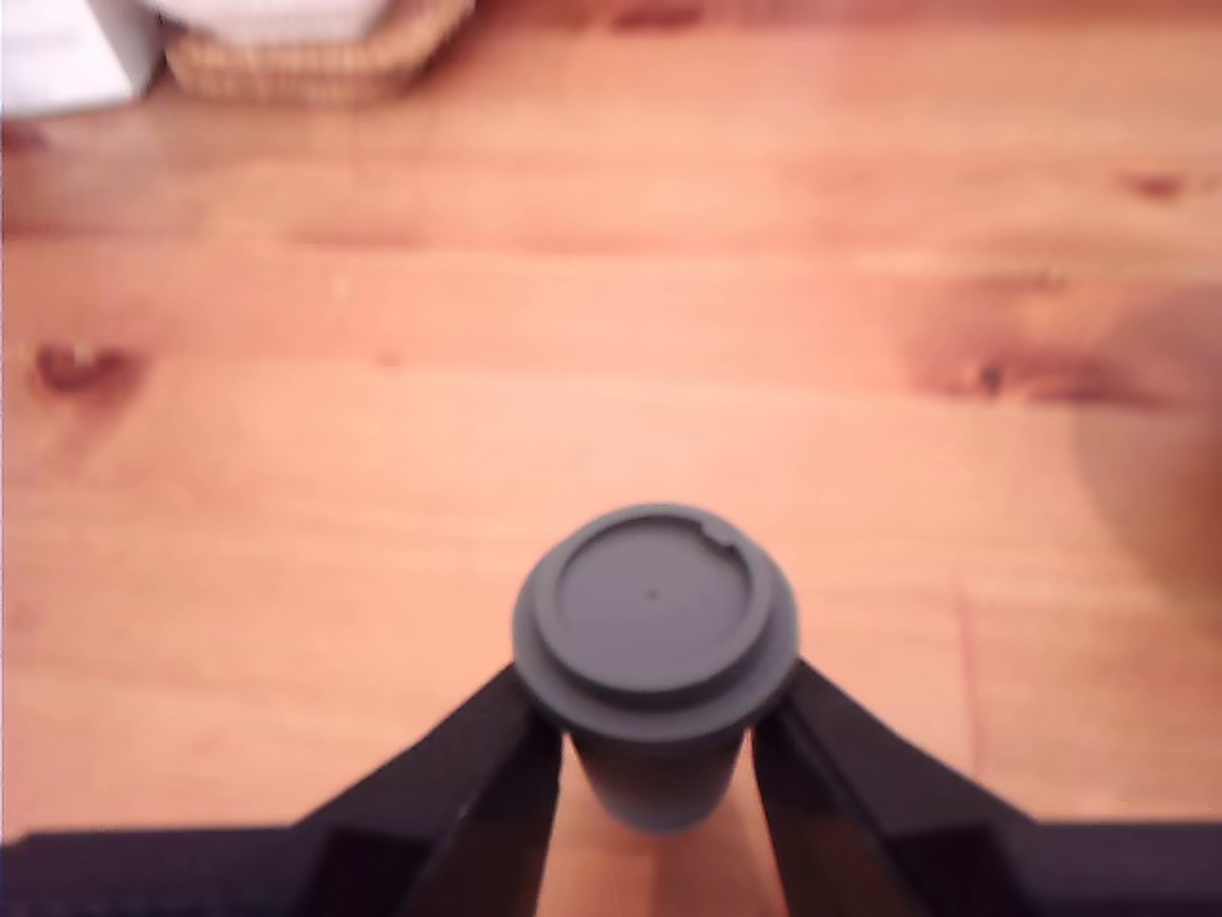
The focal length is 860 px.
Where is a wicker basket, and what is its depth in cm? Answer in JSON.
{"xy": [371, 67], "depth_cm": 29.4}
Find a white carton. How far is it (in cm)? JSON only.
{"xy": [73, 52], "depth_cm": 29.9}
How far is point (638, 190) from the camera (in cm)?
25.1
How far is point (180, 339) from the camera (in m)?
0.227
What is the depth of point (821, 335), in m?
0.203
